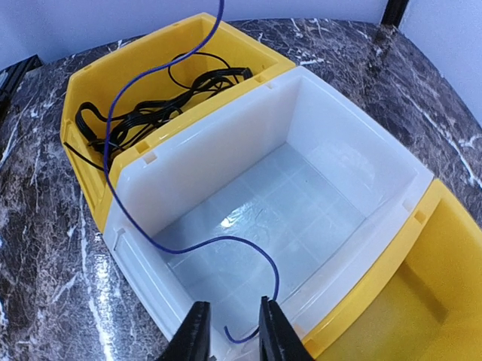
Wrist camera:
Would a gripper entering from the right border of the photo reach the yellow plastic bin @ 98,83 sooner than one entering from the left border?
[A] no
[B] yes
A
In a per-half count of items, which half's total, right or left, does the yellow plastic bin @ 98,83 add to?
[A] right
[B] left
B
